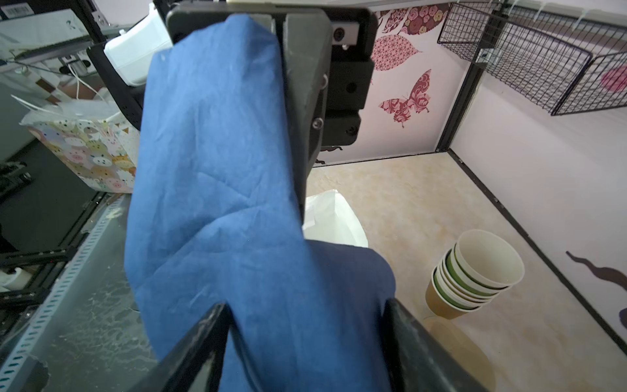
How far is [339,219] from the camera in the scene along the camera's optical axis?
1.210 ft

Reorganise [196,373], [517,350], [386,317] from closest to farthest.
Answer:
[196,373], [386,317], [517,350]

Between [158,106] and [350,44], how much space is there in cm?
10.0

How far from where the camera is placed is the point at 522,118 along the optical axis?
58.5 centimetres

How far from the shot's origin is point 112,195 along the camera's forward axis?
76.0cm

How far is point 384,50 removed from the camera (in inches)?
24.95

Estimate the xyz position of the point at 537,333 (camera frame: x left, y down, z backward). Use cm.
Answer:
(-45.9, 27.1, -43.3)

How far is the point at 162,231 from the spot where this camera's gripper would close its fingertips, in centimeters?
6.5

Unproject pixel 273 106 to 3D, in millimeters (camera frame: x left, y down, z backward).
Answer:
(11, -26, -77)

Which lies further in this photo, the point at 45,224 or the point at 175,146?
the point at 45,224

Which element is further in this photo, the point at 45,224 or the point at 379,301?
the point at 45,224

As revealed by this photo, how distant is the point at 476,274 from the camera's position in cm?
32.2

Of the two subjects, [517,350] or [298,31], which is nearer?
[298,31]

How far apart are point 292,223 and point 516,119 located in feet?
2.657

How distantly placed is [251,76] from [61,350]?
2.339ft

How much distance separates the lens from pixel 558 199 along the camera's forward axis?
0.525m

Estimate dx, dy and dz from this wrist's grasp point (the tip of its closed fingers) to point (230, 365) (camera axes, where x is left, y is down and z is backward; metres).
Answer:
(0.026, 0.011, 0.014)

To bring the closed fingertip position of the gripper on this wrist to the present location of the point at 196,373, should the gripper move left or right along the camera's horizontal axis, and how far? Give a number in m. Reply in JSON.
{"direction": "left", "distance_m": 0.029}

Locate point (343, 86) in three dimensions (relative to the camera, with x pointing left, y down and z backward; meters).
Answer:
(-0.023, -0.055, -0.129)

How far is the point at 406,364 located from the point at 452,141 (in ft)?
3.151

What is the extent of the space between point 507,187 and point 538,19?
39.2 cm

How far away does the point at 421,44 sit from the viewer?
24.96 inches

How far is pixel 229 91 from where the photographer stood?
0.080 metres

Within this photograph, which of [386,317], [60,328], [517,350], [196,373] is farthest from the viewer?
[60,328]

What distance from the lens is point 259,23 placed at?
90 millimetres

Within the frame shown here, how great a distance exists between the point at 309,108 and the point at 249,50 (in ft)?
0.100

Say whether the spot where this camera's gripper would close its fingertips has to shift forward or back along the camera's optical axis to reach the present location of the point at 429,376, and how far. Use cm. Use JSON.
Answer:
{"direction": "back", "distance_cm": 3.8}
